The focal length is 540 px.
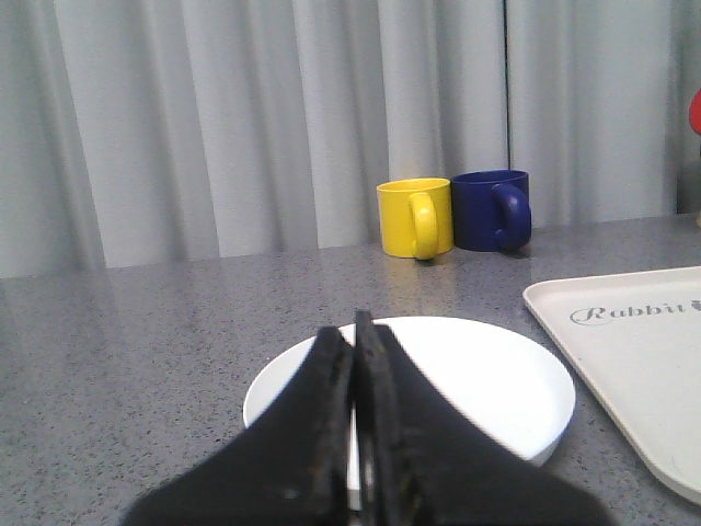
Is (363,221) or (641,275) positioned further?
(363,221)

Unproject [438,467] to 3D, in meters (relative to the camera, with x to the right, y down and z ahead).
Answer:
(0.011, 0.028, 0.066)

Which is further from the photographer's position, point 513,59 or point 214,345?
point 513,59

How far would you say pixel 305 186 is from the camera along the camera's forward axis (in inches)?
28.72

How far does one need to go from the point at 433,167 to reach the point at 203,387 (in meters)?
0.434

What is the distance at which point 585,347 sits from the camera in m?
0.367

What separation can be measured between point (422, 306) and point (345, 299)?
0.257 ft

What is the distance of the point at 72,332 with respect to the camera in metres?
0.518

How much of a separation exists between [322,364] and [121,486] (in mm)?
242

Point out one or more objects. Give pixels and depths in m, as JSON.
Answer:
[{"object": "white plate", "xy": [482, 378], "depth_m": 0.341}]

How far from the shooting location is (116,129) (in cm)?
69.9

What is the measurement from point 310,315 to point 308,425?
41.6cm

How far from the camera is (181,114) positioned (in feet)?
2.307

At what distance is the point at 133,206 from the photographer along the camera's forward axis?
28.56 inches

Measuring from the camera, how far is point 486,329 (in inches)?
14.66

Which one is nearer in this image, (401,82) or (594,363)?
(594,363)

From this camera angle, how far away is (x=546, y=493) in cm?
6.0

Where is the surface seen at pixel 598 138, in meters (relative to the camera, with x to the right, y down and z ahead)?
(0.307, -0.124, 0.673)
